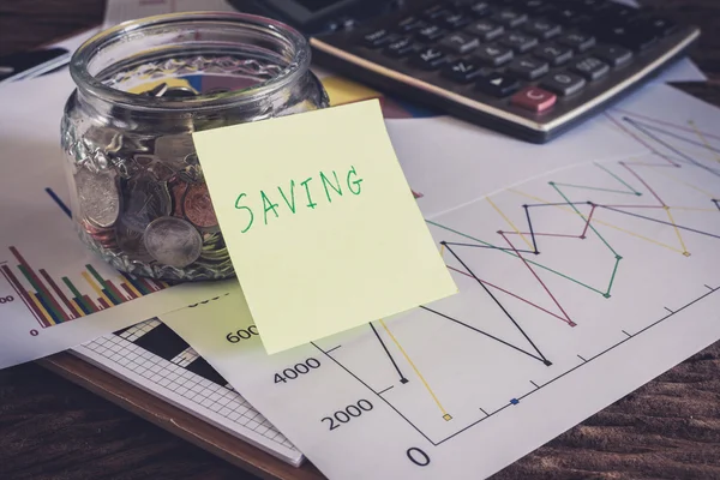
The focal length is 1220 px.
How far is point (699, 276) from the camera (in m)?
0.470
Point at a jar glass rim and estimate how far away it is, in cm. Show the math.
Location: (199, 100)
Opposite edges: (70, 71), (310, 54)
Size in the image = √((310 - 70)² + (71 - 54)²) = 241 px
Physical size ≈ 9.0 cm
Depth = focal length · physical size / size in the image = 1220 · 9.0 / 241 = 45.6 cm
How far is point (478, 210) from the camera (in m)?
0.514
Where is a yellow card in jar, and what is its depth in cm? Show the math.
Location: (321, 222)
Opposite edges: (244, 124), (390, 313)
Size in the image = √((390 - 244)² + (313 - 124)²) = 239 px
Physical size ≈ 8.7 cm
Depth = focal length · physical size / size in the image = 1220 · 8.7 / 239 = 44.4 cm
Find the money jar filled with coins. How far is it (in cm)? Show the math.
Location: (160, 125)
Opposite edges: (100, 255), (239, 15)
Size in the image = √((239 - 100)² + (255 - 15)²) = 277 px
Physical size ≈ 10.5 cm
Depth = focal length · physical size / size in the image = 1220 · 10.5 / 277 = 46.2 cm
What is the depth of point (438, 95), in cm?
58.6
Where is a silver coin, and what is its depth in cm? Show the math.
Location: (99, 197)
Opposite edges: (84, 168), (108, 227)
Size in the image = √((108 - 84)² + (227 - 168)²) = 64 px
Physical size ≈ 2.4 cm
Depth = focal length · physical size / size in the image = 1220 · 2.4 / 64 = 45.8 cm
